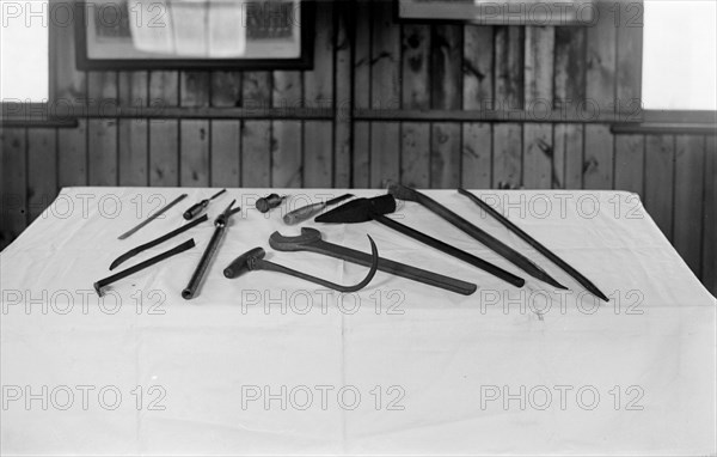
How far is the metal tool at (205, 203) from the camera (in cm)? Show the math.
Edges: (183, 218), (226, 189)
Real span across the view ≈ 12.7 cm
Apparent span = √((226 - 183)² + (218 - 189)²) = 52 px
Focal length ≈ 700 px
Distance from the camera = focal length × real span / apparent span = 700 × 12.7 / 52 = 171.0 cm
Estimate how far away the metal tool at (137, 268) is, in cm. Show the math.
Edges: (95, 290), (193, 239)
Real span across the view ≈ 22.5 cm
Apparent span = √((193 - 95)² + (290 - 239)²) = 110 px
Distance from the camera = focal length × real span / apparent span = 700 × 22.5 / 110 = 143.2 cm
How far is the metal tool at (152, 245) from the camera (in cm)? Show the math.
Edges: (108, 267), (207, 214)
Real span across the view ≈ 24.7 cm
Apparent span = √((207 - 108)² + (267 - 214)²) = 112 px
Distance from the camera = focal length × real span / apparent span = 700 × 24.7 / 112 = 154.4 cm
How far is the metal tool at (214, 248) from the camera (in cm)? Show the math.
Edges: (235, 199), (185, 299)
Real span across the view ≈ 23.4 cm
Apparent span = √((235 - 185)² + (299 - 199)²) = 112 px
Distance from the camera = focal length × real span / apparent span = 700 × 23.4 / 112 = 146.2 cm
